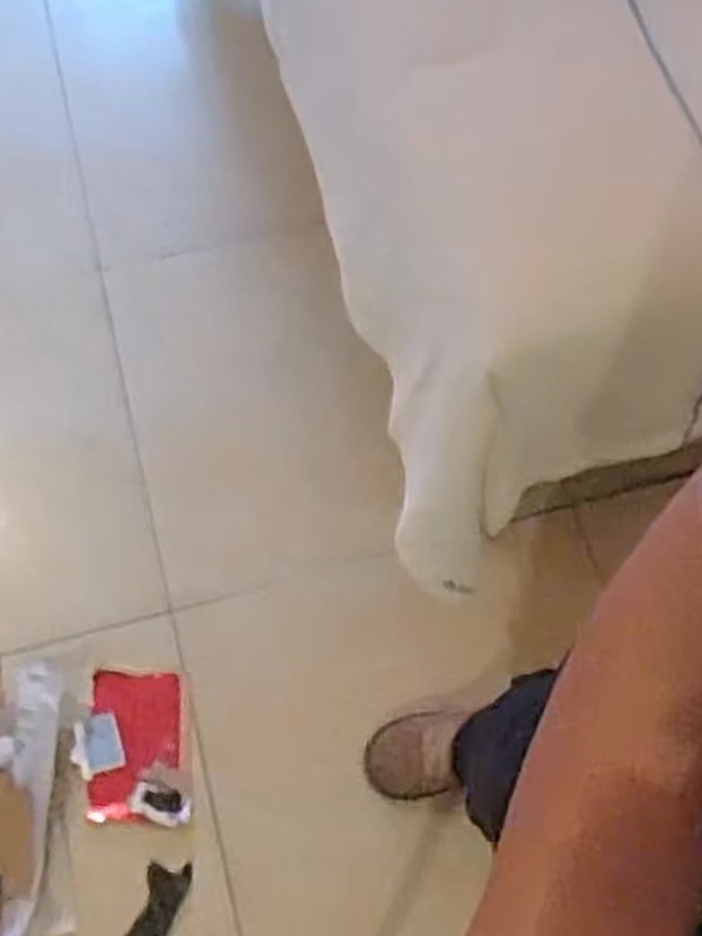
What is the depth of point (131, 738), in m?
1.28
